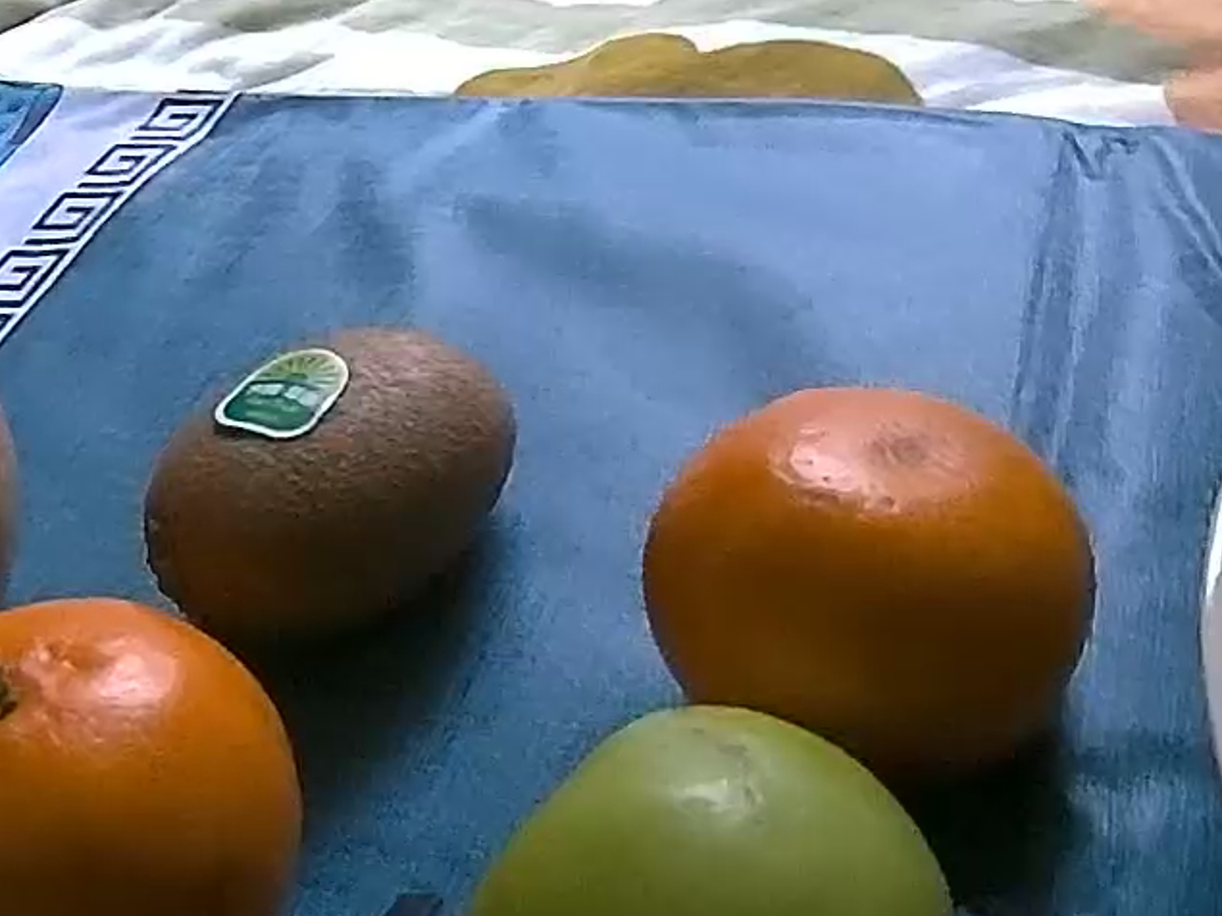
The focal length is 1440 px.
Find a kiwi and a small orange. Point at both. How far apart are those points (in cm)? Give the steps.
Kiwi: pixel (272, 537), depth: about 20.9 cm
Small orange: pixel (861, 562), depth: about 17.4 cm
Difference in the image plane: about 8.3 cm
Depth difference = 20.9 - 17.4 = 3.5 cm
Total distance = sqrt(difference in the image plane^2 + depth difference^2) = sqrt(8.3^2 + 3.5^2) = 9.0 cm
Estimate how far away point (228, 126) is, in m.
0.37
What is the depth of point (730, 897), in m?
0.12
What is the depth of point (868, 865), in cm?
12.8
